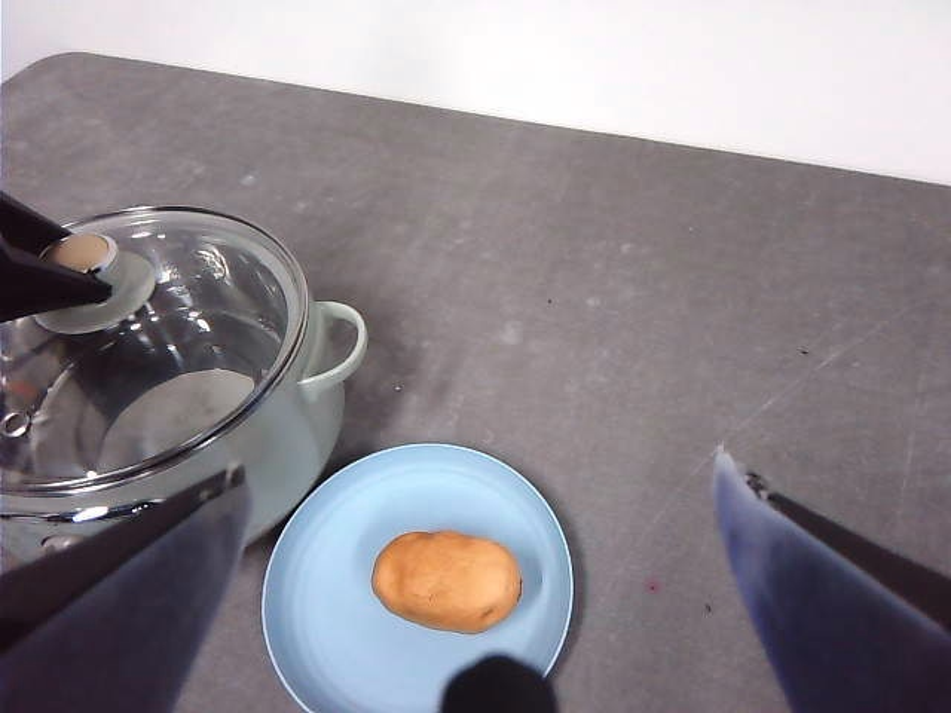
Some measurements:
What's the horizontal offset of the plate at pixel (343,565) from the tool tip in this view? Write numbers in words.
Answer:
Four inches left.
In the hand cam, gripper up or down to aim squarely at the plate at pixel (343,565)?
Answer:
Down.
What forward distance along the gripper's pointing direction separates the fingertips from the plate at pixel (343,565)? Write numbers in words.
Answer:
Ten inches.
